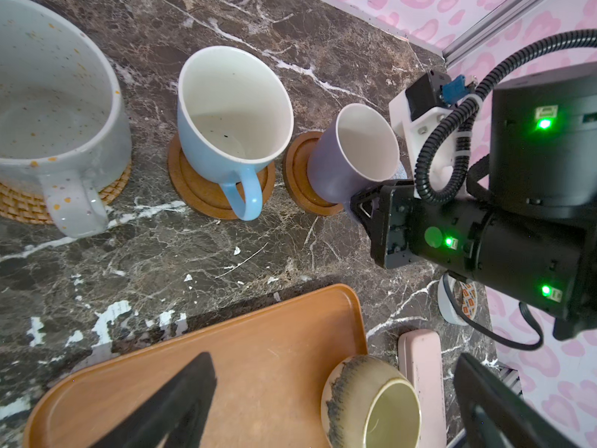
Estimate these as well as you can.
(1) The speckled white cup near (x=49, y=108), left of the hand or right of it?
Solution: Left
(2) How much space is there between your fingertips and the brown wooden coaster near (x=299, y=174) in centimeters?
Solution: Approx. 25.7 cm
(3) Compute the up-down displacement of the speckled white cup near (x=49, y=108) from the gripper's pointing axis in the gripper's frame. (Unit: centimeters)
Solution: 7.5 cm up
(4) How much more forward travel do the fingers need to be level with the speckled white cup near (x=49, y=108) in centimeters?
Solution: Approx. 16.0 cm
